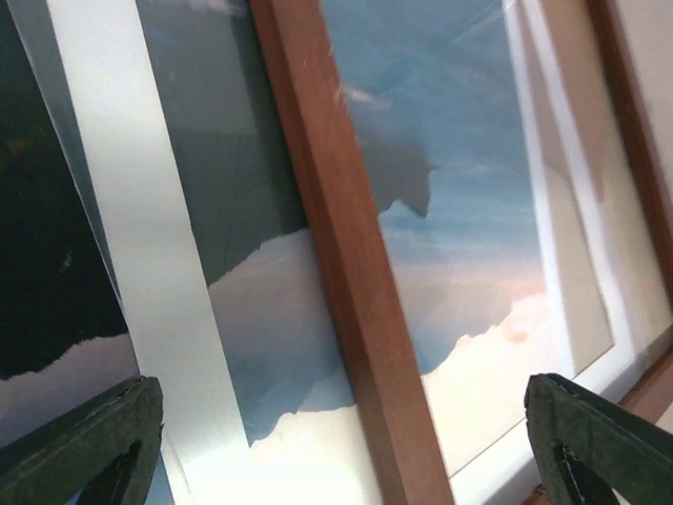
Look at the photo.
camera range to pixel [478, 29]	24.5cm.
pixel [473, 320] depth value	20.0cm.
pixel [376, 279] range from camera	15.3cm.
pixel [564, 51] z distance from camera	30.3cm.
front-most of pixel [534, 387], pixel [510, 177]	Pixel [534, 387].
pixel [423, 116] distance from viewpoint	20.3cm.
